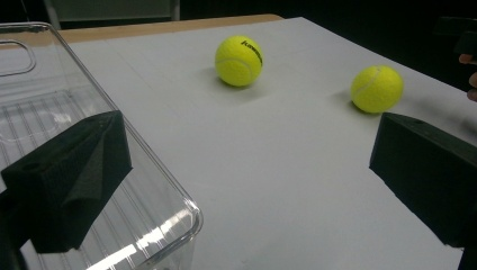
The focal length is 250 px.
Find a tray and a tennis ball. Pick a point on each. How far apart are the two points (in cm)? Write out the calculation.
Tray: at (144, 230), depth ≈ 17.5 cm
Tennis ball: at (239, 56), depth ≈ 30.7 cm
Gap across the image ≈ 18.0 cm
Depth gap = 30.7 - 17.5 = 13.2 cm
Straight-line distance = sqrt(gap across the image^2 + depth gap^2) = sqrt(18.0^2 + 13.2^2) = 22.3 cm
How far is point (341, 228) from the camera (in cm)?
20.6
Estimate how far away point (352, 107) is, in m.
0.366
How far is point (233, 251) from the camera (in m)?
0.176
